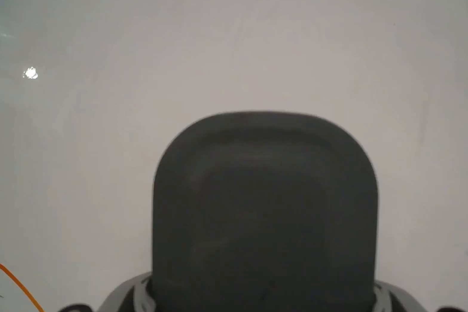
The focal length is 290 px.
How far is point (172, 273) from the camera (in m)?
0.095
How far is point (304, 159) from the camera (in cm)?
9.5
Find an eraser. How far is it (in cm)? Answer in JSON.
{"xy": [264, 225], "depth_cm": 9.4}
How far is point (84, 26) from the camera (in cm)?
20.6
